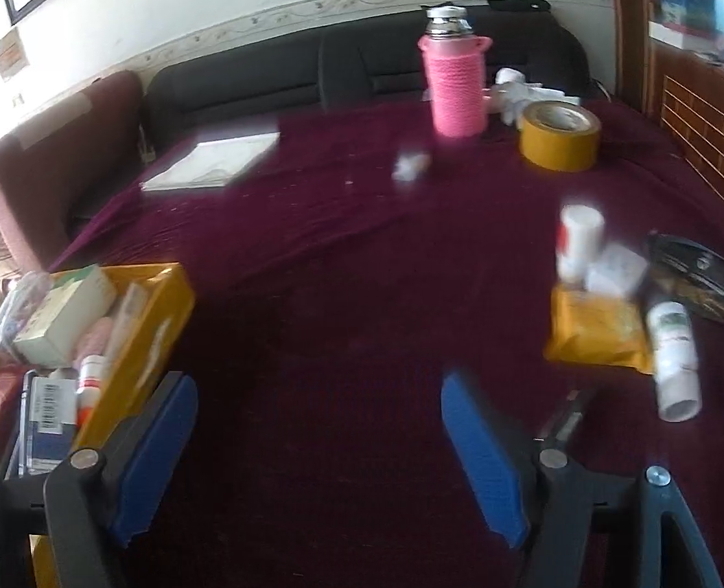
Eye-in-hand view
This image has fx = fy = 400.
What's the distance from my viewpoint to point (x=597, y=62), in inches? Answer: 53.2 in
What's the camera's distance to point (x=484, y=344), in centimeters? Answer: 26.7 cm
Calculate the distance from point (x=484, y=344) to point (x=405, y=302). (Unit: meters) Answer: 0.072 m
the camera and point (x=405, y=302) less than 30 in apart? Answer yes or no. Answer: yes
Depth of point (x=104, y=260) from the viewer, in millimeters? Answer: 435 mm
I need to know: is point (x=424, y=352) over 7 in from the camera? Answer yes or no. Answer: yes
